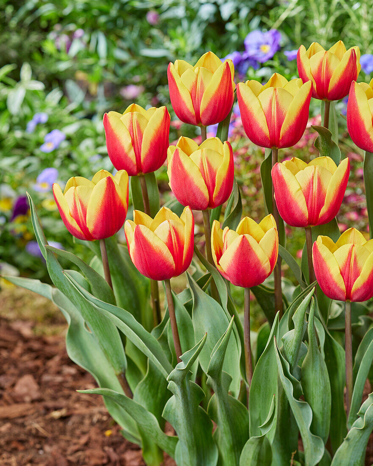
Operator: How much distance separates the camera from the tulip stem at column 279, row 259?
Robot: 58.6 cm
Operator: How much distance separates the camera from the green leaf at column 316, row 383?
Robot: 53.9 cm
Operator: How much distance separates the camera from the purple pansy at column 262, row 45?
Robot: 101.4 cm
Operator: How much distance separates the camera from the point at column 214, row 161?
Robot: 50.2 cm
